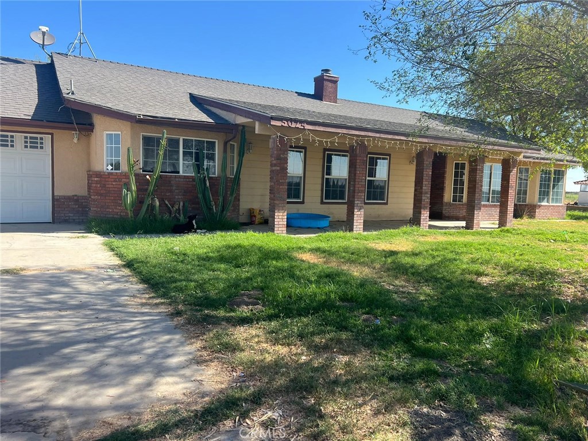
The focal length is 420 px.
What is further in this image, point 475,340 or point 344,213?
point 344,213

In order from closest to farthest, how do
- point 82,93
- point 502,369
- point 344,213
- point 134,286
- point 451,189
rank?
point 502,369, point 134,286, point 82,93, point 344,213, point 451,189

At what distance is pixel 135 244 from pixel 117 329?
4.35m

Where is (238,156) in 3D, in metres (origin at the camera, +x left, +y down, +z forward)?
(1.55, -1.79, 11.77)

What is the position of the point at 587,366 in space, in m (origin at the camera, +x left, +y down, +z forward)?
(-2.55, 1.27, 3.65)

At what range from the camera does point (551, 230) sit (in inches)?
536

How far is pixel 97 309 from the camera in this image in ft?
15.5

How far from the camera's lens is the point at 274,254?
7.57 meters

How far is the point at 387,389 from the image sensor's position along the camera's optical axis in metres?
3.14

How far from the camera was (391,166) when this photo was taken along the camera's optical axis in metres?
15.5

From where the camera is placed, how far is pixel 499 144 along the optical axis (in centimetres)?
1221

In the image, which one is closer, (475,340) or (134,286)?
(475,340)

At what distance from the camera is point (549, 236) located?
1177cm

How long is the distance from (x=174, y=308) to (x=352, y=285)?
7.68ft

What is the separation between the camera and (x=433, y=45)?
630 cm

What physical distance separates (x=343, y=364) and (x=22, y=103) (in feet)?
38.2

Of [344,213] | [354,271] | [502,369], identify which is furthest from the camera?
[344,213]

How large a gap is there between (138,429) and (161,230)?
801 centimetres

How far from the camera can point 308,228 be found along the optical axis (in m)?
12.3

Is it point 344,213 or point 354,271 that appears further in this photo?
point 344,213

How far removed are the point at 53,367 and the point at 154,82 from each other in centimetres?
1186

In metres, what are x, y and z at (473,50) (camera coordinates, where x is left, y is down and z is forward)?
(-2.63, -2.49, 6.16)

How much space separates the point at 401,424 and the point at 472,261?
18.9 feet
